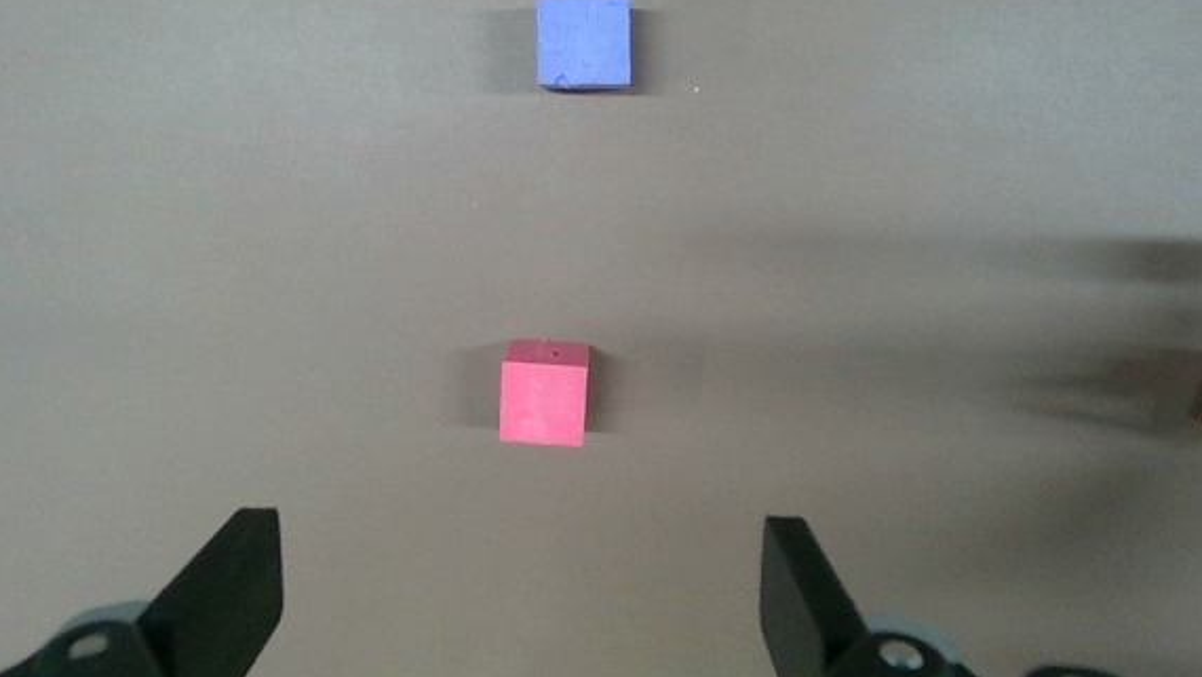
The width across the pinkish-red cube at x=547, y=372 works out to 5.7 centimetres.
The pinkish-red cube at x=547, y=372 is at a depth of 56.9 centimetres.
The segment joining the purple-blue cube at x=583, y=24 and the pinkish-red cube at x=547, y=372 has a length of 23.6 centimetres.
